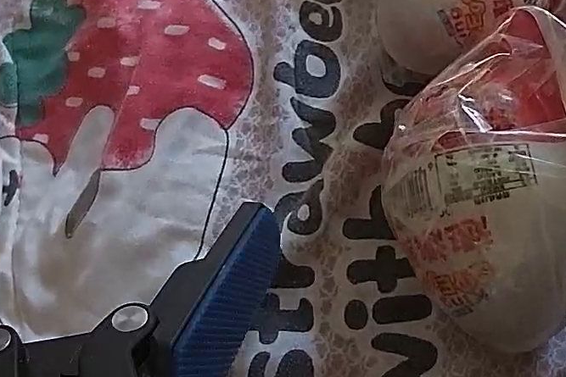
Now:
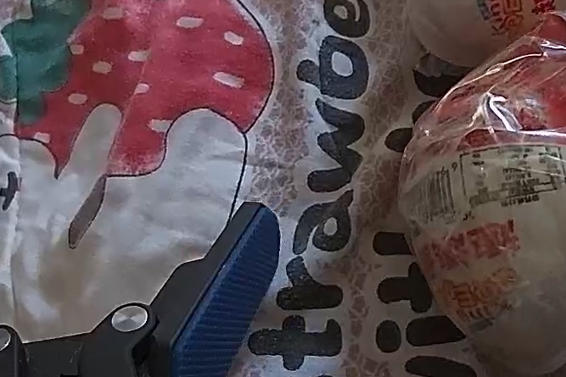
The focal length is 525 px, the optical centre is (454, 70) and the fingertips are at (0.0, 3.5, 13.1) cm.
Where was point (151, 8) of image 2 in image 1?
[141, 17]
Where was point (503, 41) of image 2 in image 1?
[468, 47]
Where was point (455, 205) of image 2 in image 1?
[432, 203]
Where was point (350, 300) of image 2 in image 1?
[320, 280]
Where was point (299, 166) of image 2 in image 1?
[274, 158]
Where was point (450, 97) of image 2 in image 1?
[423, 97]
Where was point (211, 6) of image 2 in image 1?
[197, 14]
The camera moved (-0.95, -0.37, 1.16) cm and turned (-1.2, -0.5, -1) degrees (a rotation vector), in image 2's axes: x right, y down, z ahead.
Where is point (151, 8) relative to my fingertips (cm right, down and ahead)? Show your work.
Match in image 1: (141, 17)
Lens distortion: too large to triangulate
Depth by eye ≈ 15.1 cm
Right of the camera ≈ -10.0 cm
Down from the camera ≈ -2.0 cm
Offset = (right, down, depth) - fingertips = (-10.0, -2.0, 15.1) - (0.0, 3.5, 13.1) = (-10.0, -5.5, 2.0) cm
Between the fingers? no
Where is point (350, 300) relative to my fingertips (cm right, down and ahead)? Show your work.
Match in image 1: (320, 280)
Lens distortion: large, but it mostly cancels out here
With the camera's turn undone = (320, 280) rotated by (1.2, 0.5, 1) degrees = (322, 265)
Parallax in y = 265 - 300 = -35 px
Pixels from centre = 265 - 70 = 195 px
Depth = (focal length · move down - pixels from centre · move ahead) / parallax = (525 · (-0.37) - 195 · 1.16) / (-35) = (-194.25 - 226.2) / (-35) = -420.45 / (-35) = 12.0 cm
Right of the camera ≈ -2.6 cm
Down from the camera ≈ 5.7 cm
Offset = (right, down, depth) - fingertips = (-2.6, 5.7, 12.0) - (0.0, 3.5, 13.1) = (-2.6, 2.2, -1.1) cm
Between the fingers? no
